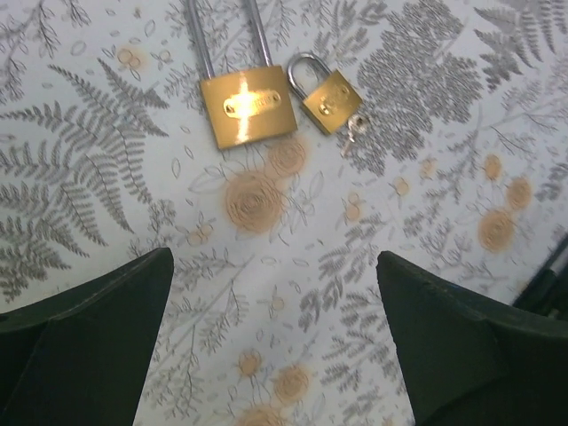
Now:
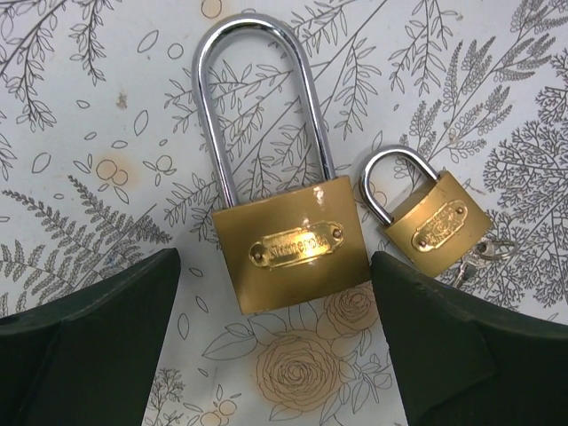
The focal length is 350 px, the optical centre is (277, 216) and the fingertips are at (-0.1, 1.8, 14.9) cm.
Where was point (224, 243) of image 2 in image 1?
[208, 100]
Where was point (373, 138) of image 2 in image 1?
[293, 51]
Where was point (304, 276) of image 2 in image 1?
[257, 123]
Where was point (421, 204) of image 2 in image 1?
[323, 86]
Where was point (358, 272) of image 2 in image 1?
[289, 124]
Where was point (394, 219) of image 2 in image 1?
[308, 96]
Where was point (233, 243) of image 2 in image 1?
[213, 100]
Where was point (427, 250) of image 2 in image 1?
[327, 113]
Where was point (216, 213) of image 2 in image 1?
[202, 81]
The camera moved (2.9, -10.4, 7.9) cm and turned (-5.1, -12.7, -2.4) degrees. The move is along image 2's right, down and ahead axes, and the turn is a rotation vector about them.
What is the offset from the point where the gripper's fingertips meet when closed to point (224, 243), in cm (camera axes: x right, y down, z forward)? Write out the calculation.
In image 1: (208, 100)
Lens distortion: small
With the camera's turn undone = (208, 100) rotated by (5.1, 12.7, 2.4) degrees = (291, 65)
Shift in y = 65 - 243 = -178 px
Pixels from centre = 65 - 216 = -151 px
Depth = (focal length · move down - pixels from centre · move ahead) / shift = (350 · (-10.4) - (-151) · 7.9) / (-178) = (-3640 - (-1192.9)) / (-178) = -2447.1 / (-178) = 13.7 cm
Right of the camera = (x - centre x) · depth / focal length = (224 - 277) · 13.7 / 350 = -2.1 cm
Down from the camera = (y - centre y) · depth / focal length = (243 - 216) · 13.7 / 350 = 1.1 cm
From the fingertips = (right, down, depth) - fingertips = (-2.1, 1.1, 13.7) - (-0.1, 1.8, 14.9) = (-2.0, -0.7, -1.2) cm
Between the fingers? maybe
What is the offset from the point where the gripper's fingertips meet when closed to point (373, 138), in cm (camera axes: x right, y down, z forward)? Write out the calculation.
In image 1: (293, 51)
Lens distortion: small
With the camera's turn undone = (293, 51) rotated by (5.1, 12.7, 2.4) degrees = (384, 6)
Shift in y = 6 - 138 = -132 px
Pixels from centre = 6 - 216 = -210 px
Depth = (focal length · move down - pixels from centre · move ahead) / shift = (350 · (-10.4) - (-210) · 7.9) / (-132) = (-3640 - (-1659)) / (-132) = -1981 / (-132) = 15.0 cm
Right of the camera = (x - centre x) · depth / focal length = (373 - 277) · 15.0 / 350 = 4.1 cm
Down from the camera = (y - centre y) · depth / focal length = (138 - 216) · 15.0 / 350 = -3.3 cm
From the fingertips = (right, down, depth) - fingertips = (4.1, -3.3, 15.0) - (-0.1, 1.8, 14.9) = (4.2, -5.1, 0.1) cm
Between the fingers? no
